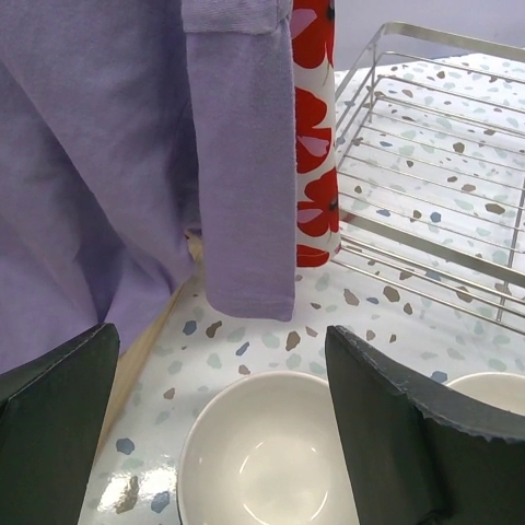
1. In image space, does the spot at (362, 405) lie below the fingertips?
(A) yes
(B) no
(A) yes
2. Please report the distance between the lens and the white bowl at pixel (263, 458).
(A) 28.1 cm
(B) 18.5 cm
(A) 28.1 cm
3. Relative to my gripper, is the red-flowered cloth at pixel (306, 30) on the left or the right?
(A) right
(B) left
(A) right
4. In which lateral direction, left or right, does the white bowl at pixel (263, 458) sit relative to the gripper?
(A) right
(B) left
(A) right
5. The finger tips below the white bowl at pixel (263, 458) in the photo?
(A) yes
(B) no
(B) no
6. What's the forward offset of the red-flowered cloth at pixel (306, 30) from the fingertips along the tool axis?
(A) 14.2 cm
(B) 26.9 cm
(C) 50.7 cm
(A) 14.2 cm
